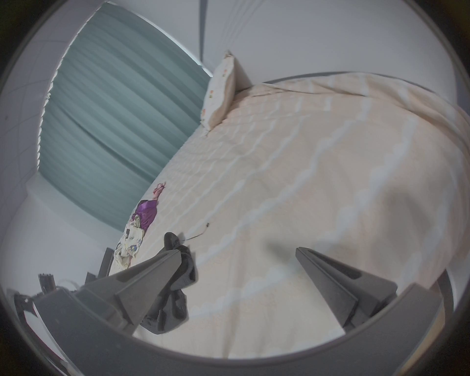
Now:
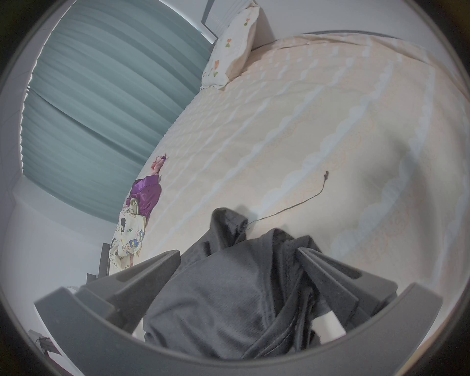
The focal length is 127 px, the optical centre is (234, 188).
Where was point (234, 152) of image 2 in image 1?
[189, 199]
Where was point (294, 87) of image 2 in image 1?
[229, 154]
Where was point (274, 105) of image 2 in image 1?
[215, 168]
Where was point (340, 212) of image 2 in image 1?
[204, 244]
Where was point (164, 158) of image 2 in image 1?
[163, 186]
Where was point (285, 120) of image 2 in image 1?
[212, 184]
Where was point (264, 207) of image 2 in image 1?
[187, 235]
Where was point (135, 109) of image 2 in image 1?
[146, 133]
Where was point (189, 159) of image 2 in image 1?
[173, 195]
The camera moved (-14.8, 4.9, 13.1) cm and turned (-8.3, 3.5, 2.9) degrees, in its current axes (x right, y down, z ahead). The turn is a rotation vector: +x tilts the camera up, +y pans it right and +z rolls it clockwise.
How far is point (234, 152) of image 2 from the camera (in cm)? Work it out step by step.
In image 1: (189, 199)
Lens distortion: small
With the camera's turn undone = (189, 199) rotated by (8.3, -3.5, -2.9) degrees = (180, 183)
Disparity in x = 180 - 234 = -54 px
Pixels from centre = 180 - 234 = -54 px
Depth = (focal length * move right - pixels from centre * move ahead) / disparity = (127 * (-14.8) - (-54) * 13.1) / (-54) = (-1879.6 - (-707.4)) / (-54) = -1172.2 / (-54) = 21.7 cm
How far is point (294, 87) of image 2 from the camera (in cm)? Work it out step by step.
In image 1: (229, 154)
Lens distortion: too large to triangulate
Depth by eye ≈ 18.1 cm
